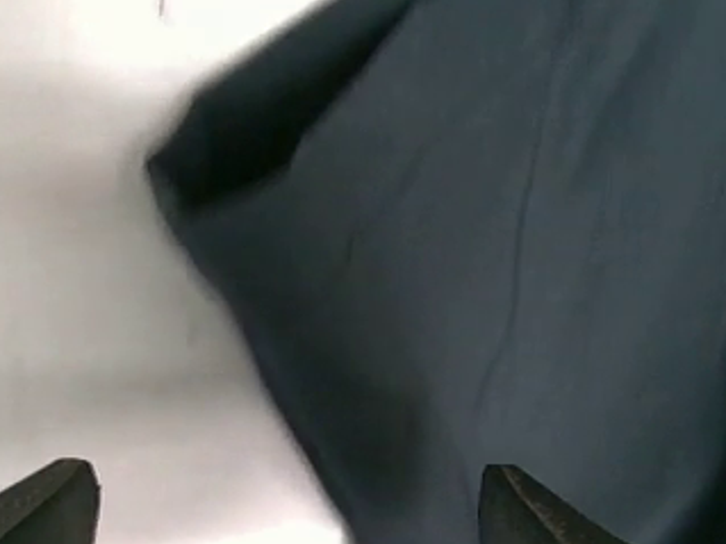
**Question:** From this vantage point, how far off is the surface at (44,226) in centimeters? Round it. Format: JSON
**Answer:** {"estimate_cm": 15}

**Question:** How far off is the surface at (265,3) from whoever took this picture in centimeters? Round it. Format: JSON
**Answer:** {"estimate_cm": 14}

**Question:** Please report the distance between the lens and the surface at (385,315). Answer in centimeters. Round it. Format: JSON
**Answer:** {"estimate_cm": 18}

**Question:** Which is farther out, the surface at (495,124) or the surface at (135,96)? Format: JSON
**Answer:** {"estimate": "surface at (495,124)"}

**Question:** What's the camera depth reading for the surface at (656,201) in centimeters? Round it. Format: JSON
**Answer:** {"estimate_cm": 19}

